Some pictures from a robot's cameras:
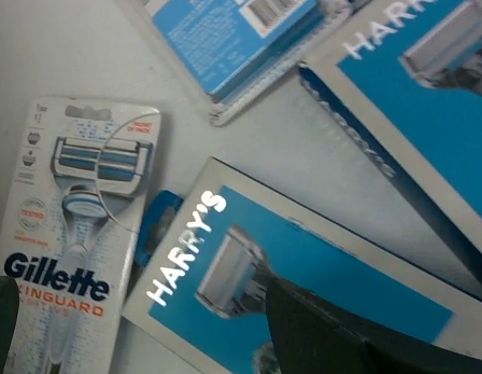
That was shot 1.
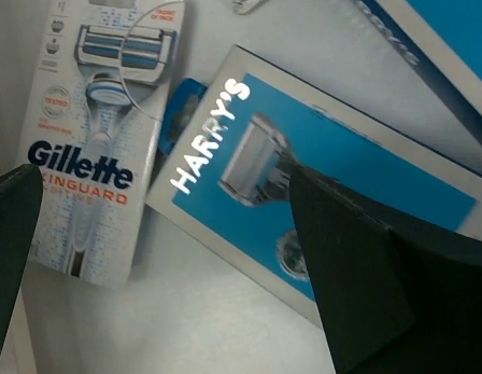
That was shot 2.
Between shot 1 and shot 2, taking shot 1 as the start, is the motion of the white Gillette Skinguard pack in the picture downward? no
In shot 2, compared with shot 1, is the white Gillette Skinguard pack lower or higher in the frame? higher
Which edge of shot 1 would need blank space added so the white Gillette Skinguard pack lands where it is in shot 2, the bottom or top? bottom
